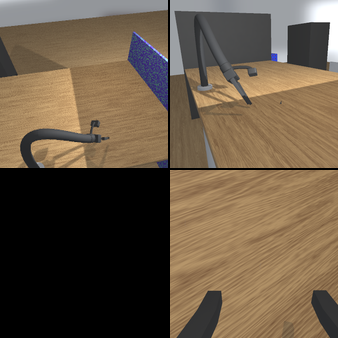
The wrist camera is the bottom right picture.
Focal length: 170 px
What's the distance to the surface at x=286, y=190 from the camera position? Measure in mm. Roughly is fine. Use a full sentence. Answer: The camera is separated from the surface at x=286, y=190 by 176 millimetres.
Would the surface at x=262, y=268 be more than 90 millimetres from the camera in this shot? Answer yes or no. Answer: yes
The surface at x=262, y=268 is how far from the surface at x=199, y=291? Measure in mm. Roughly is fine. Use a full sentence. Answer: The distance from the surface at x=199, y=291 to the surface at x=262, y=268 is 56 millimetres.
